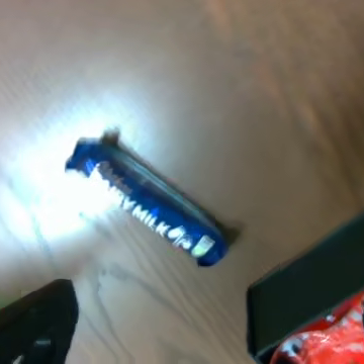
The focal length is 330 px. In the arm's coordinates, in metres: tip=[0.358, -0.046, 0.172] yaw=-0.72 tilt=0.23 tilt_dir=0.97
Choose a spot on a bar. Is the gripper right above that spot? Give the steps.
Bar: pixel (146, 203)
Going straight down, the gripper lands at: (223, 173)
Gap right in the image ≈ -0.061 m
Gap up in the image ≈ -0.020 m
Image right, in the arm's axes = (cos(yaw), sin(yaw)) = (cos(-0.72), sin(-0.72)) = (0.752, -0.659)
Image up, in the arm's axes = (-sin(yaw), cos(yaw)) = (0.659, 0.752)
Move = gap right × image right + gap up × image up = -0.061 × (0.752, -0.659) + (-0.020) × (0.659, 0.752) = (-0.059, 0.025) m
Target = tip + move = (0.358, -0.046) + (-0.059, 0.025) = (0.299, -0.021) m
Distance to move = √((-0.059)² + 0.025²) = 0.064 m
Lined up (within 0.02 m)? 0.064 ≥ 0.02, so no
